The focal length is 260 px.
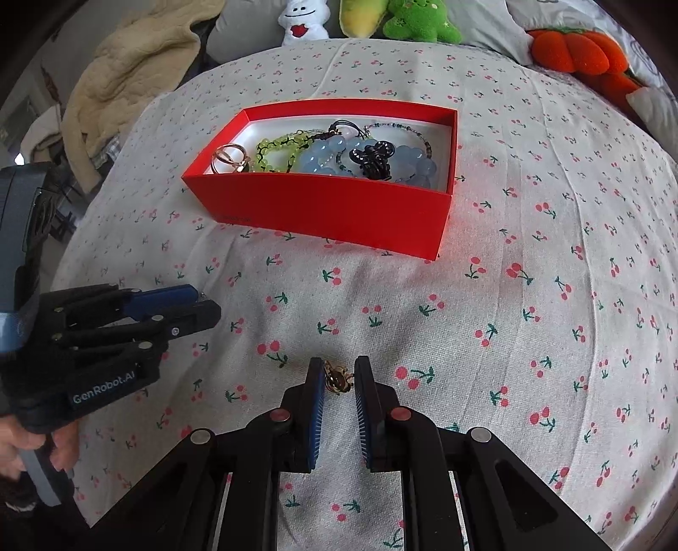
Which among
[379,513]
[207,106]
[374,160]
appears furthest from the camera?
[207,106]

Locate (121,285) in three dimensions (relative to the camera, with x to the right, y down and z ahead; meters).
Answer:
(-0.207, -0.012, 0.183)

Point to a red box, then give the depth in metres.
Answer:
[321, 208], 0.140 metres

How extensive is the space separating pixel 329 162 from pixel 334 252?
0.06 meters

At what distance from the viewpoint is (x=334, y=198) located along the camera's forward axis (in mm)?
129

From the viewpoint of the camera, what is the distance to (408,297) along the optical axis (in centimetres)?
13.8

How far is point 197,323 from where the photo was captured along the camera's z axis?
139mm

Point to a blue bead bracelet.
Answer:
(326, 154)

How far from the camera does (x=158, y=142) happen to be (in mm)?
321

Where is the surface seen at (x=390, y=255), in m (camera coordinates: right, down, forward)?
(0.030, -0.026, 0.154)

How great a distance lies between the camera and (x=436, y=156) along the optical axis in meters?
0.13

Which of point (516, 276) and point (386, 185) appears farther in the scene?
point (516, 276)

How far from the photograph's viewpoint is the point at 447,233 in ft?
0.51

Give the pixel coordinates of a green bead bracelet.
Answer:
(278, 148)

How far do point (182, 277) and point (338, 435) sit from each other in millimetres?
158

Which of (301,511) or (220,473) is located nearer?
(220,473)

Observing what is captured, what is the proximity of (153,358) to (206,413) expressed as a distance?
55mm

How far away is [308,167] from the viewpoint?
0.14m

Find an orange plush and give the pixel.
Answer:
(576, 53)

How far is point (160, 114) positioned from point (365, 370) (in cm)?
69.1

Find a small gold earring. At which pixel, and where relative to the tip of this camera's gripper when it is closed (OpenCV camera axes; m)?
[337, 378], offset (-0.002, 0.003, -0.005)

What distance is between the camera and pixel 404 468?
6.1 cm

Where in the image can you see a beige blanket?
(126, 71)
